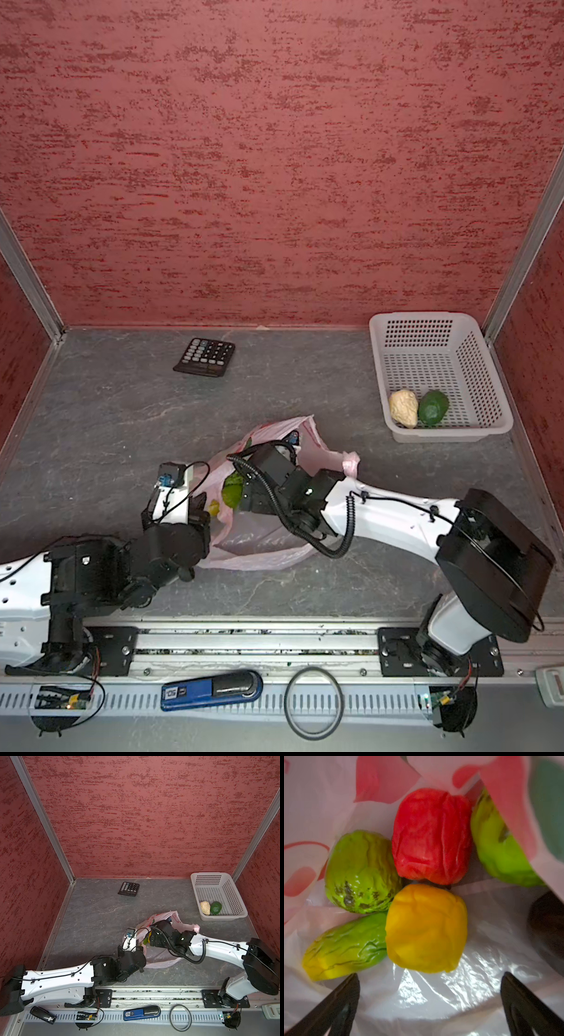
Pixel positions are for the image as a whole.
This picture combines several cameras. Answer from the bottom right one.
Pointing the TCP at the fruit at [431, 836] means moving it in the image up.
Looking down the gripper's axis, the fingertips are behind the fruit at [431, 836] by two inches.
